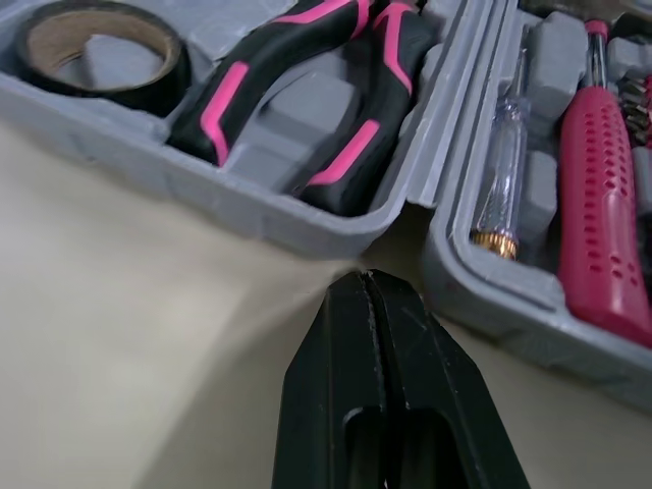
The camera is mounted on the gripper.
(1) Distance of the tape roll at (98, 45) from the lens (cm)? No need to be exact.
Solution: 11 cm
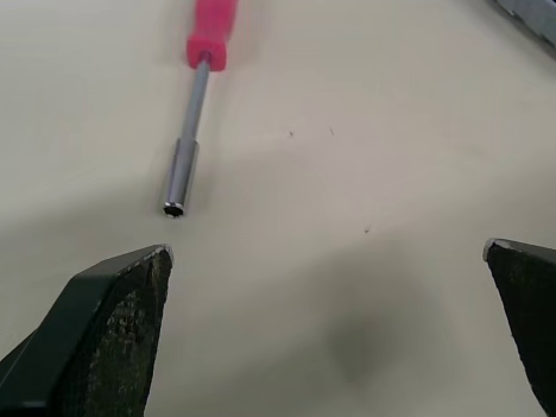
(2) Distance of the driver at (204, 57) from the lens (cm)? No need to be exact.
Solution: 20 cm
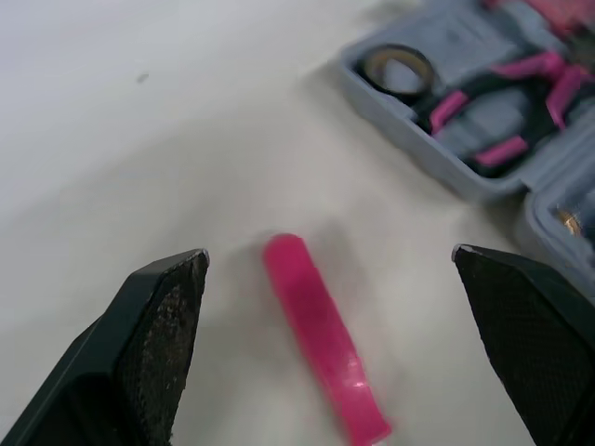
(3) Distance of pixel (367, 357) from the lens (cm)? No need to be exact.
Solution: 14 cm
